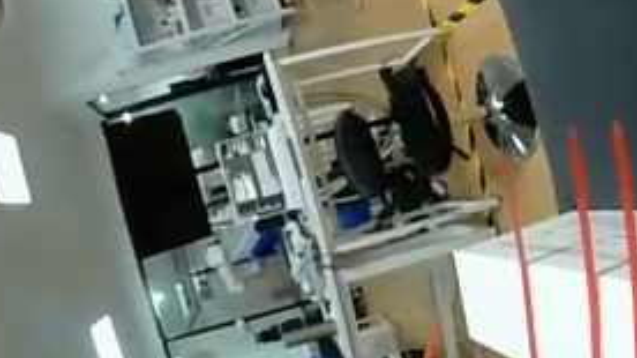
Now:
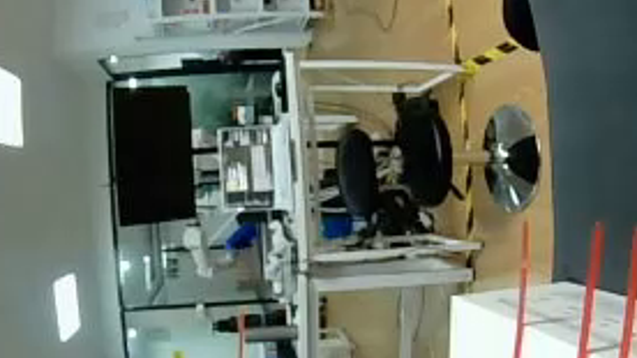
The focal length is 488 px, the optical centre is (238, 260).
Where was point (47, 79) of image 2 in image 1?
[42, 132]
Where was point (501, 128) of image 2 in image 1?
[491, 79]
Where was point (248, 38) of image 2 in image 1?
[228, 49]
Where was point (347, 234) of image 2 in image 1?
[365, 220]
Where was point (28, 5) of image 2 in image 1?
[6, 64]
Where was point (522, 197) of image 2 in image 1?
[527, 143]
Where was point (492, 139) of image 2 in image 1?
[485, 93]
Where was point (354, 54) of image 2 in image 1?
[333, 40]
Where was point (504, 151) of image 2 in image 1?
[498, 101]
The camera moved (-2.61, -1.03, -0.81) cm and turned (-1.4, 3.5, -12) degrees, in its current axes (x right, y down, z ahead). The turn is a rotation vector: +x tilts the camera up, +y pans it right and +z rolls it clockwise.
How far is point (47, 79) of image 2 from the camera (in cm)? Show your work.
In image 1: (42, 132)
Lens distortion: too large to triangulate
Estimated depth ≈ 415.3 cm
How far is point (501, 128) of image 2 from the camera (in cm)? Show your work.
In image 1: (491, 79)
Lens distortion: too large to triangulate
Estimated depth ≈ 150.3 cm
